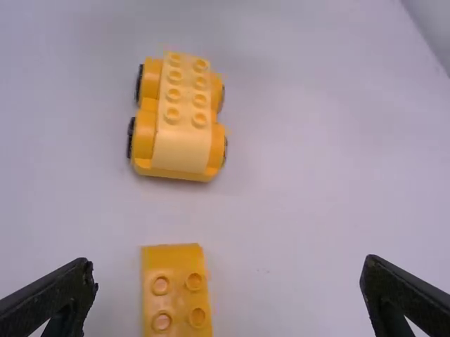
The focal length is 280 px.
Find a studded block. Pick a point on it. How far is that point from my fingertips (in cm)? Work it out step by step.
Where the fingertips would meet: at (227, 272), depth ≈ 9.5 cm
Studded block: at (176, 291), depth ≈ 13.3 cm
Ahead = object depth - fingertip depth = 13.3 - 9.5 = 3.8 cm
Right of the fingertips ≈ -2.4 cm
Down from the fingertips ≈ 2.3 cm
Total distance = √(ahead² + right² + down²) = √(3.8² + (-2.4)² + 2.3²) = 5.0 cm
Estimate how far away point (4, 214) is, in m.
0.143
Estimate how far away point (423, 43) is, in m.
0.449
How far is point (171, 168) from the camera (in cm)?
16.2
